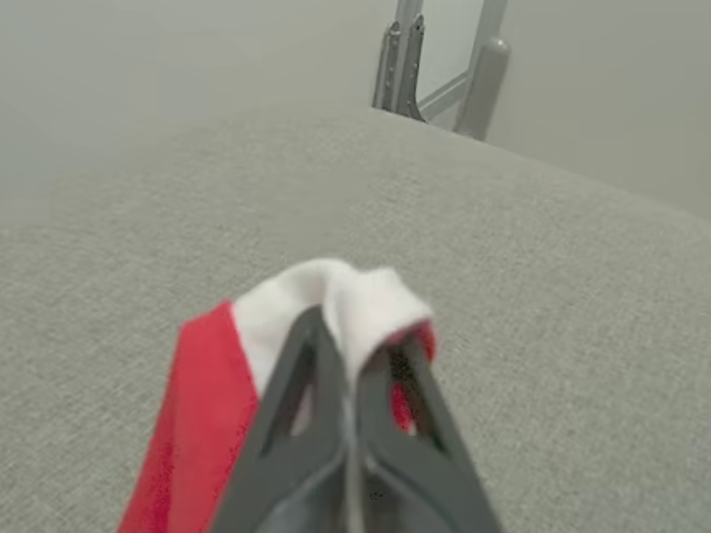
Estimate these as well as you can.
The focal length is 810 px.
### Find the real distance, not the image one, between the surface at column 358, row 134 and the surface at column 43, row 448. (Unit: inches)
11.6in

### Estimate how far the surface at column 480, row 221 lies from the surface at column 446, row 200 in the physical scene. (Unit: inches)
Around 1.0in.

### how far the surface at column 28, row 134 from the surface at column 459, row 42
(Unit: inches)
It comes to 28.0in.

